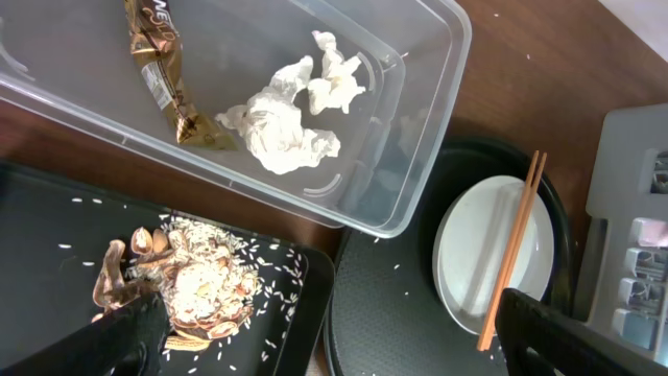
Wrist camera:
gripper pushed 13 inches where it points... still short of the brown wrapper? (Y/N)
N

Where does the brown wrapper sit, left or right, with respect to the gripper? Reply in plain English.
The side of the gripper that the brown wrapper is on is the left.

Say whether I should move up or down, in my camera's view, to point at the brown wrapper. Reply in plain English.
To point right at the brown wrapper, the image-frame shift for the gripper is up.

